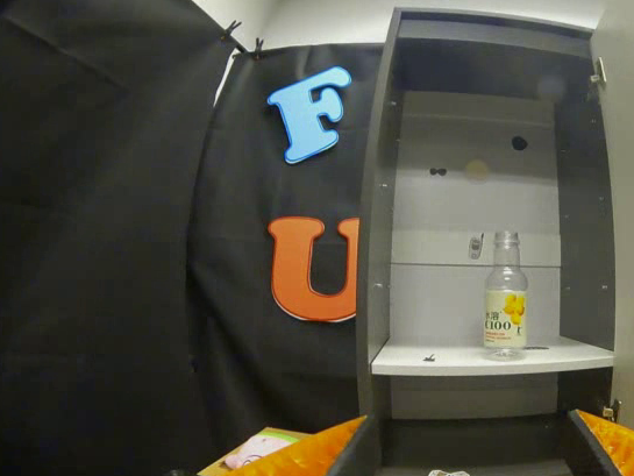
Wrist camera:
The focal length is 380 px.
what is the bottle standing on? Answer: a white cabinet shelf
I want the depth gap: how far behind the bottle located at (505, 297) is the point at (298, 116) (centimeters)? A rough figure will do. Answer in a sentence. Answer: The camera's distance to the point at (298, 116) is greater than its distance to the bottle located at (505, 297) by 66 centimeters.
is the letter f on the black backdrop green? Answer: no, it's blue
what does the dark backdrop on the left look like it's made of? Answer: black fabric
